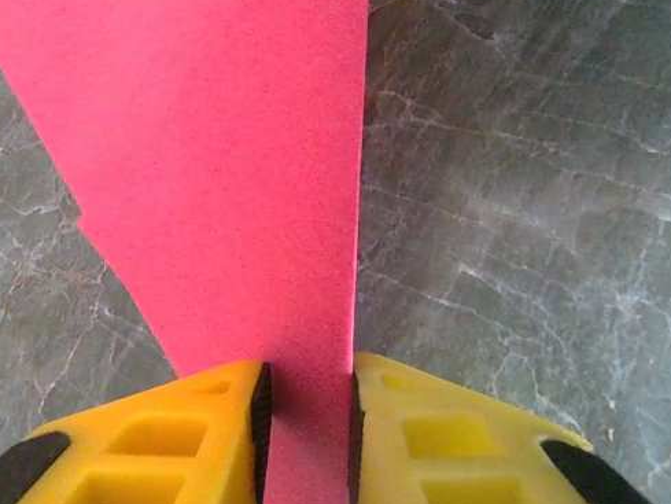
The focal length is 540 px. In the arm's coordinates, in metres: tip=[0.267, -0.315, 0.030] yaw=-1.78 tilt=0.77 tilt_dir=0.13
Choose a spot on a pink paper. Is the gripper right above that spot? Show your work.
Pink paper: pixel (228, 100)
Going straight down, the gripper lands at: (304, 381)
Gap right in the picture ≈ -0.012 m
Gap up in the picture ≈ 0.053 m
Picture right, in the arm's axes = (cos(yaw), sin(yaw)) = (cos(-1.78), sin(-1.78)) = (-0.208, -0.978)
Picture up, in the arm's axes = (-sin(yaw), cos(yaw)) = (0.978, -0.208)
Move = gap right · picture right + gap up · picture up = -0.012 · (-0.208, -0.978) + 0.053 · (0.978, -0.208) = (0.054, 0.001) m
Target = tip + move = (0.267, -0.315) + (0.054, 0.001) = (0.321, -0.314) m
Length of the move = √(0.054² + 0.001²) = 0.054 m
Lined up (within 0.02 m)? 0.054 ≥ 0.02, so no
